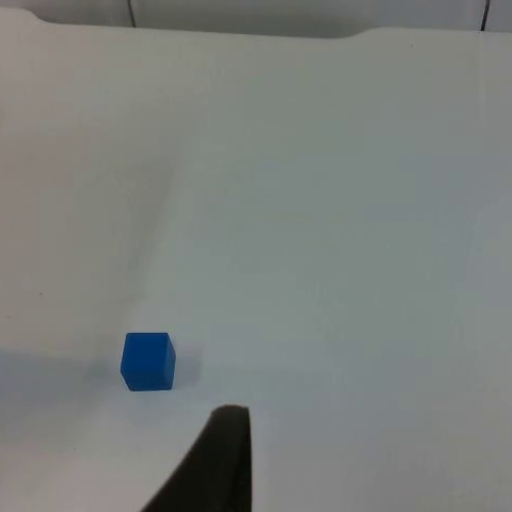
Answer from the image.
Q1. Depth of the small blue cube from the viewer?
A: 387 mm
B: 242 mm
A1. A

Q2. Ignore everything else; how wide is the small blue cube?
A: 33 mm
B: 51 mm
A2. A

